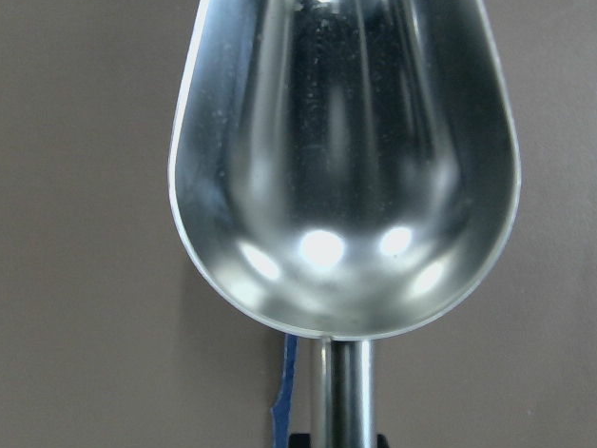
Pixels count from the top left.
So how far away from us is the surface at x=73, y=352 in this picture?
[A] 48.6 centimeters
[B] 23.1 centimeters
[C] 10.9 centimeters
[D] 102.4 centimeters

[B] 23.1 centimeters

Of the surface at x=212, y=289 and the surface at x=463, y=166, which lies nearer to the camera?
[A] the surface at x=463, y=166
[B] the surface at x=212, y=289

[A] the surface at x=463, y=166

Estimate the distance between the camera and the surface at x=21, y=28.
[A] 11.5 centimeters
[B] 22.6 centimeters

[B] 22.6 centimeters

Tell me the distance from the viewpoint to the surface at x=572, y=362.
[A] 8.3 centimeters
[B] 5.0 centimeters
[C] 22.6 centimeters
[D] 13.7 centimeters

[C] 22.6 centimeters

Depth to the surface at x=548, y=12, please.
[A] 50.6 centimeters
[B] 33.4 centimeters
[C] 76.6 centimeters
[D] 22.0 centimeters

[D] 22.0 centimeters

